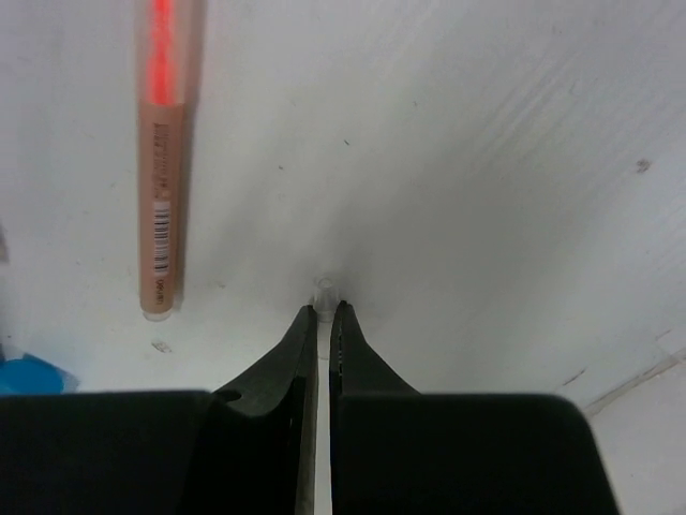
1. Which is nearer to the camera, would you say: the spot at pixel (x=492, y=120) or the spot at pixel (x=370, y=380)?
The spot at pixel (x=370, y=380)
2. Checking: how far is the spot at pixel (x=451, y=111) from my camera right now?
About 11.1 cm
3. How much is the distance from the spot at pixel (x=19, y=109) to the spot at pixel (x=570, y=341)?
About 19.3 cm
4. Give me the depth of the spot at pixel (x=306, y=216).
About 13.3 cm
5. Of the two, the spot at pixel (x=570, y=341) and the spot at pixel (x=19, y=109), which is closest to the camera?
The spot at pixel (x=19, y=109)
